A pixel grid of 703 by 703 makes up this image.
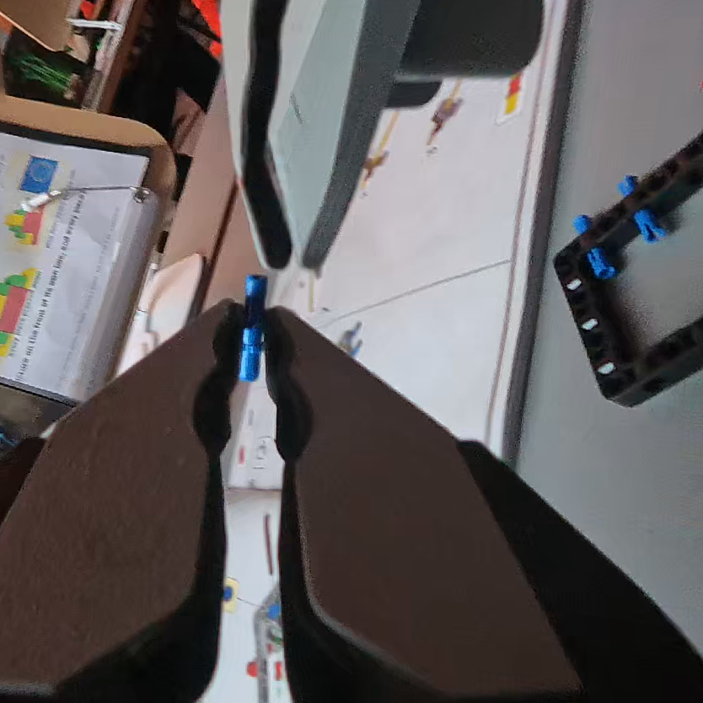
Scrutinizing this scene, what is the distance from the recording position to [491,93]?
0.29 metres

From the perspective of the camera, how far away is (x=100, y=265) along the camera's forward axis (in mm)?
476

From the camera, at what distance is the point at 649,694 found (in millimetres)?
68

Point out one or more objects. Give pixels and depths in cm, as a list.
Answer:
- pin (251, 337): 13.5 cm

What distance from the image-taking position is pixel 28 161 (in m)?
0.50

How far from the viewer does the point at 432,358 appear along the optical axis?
256 millimetres

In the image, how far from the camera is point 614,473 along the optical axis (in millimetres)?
189
